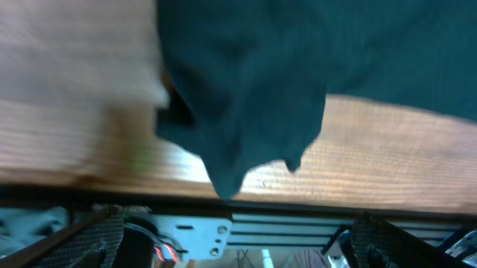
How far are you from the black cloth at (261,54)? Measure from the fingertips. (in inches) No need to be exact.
5in
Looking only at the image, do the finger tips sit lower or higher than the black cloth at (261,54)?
lower
